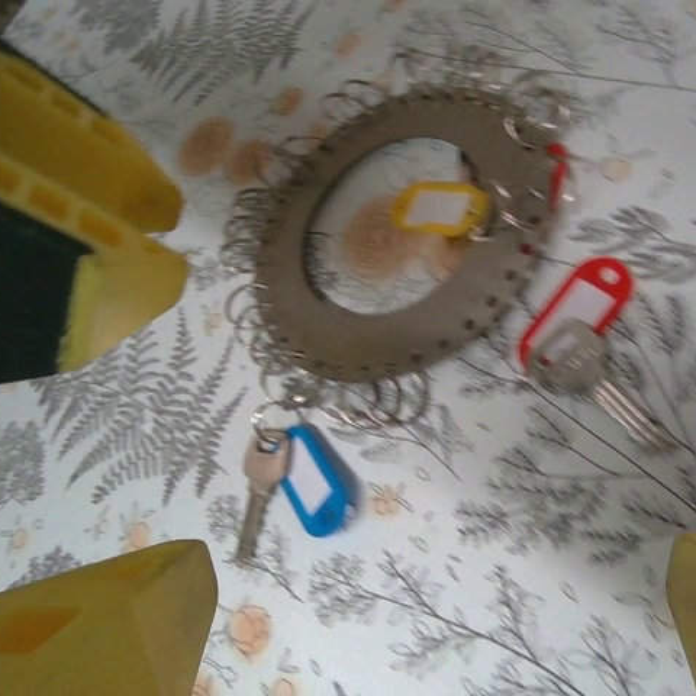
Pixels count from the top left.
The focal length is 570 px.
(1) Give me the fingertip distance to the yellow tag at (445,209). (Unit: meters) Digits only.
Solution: 0.159
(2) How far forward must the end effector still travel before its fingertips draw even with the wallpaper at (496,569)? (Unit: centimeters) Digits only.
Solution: 6.3
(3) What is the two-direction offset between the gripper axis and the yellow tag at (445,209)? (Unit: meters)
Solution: 0.004 to the right and 0.026 up
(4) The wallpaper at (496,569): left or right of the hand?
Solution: right
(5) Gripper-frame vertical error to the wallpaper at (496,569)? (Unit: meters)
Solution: 0.067 down
